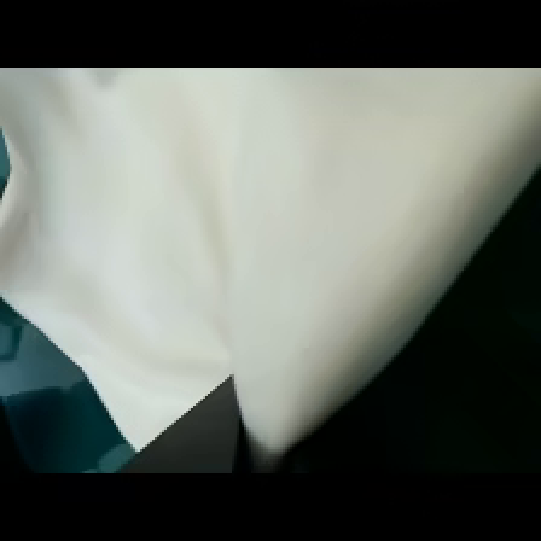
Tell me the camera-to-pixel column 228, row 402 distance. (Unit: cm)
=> 13.9 cm.
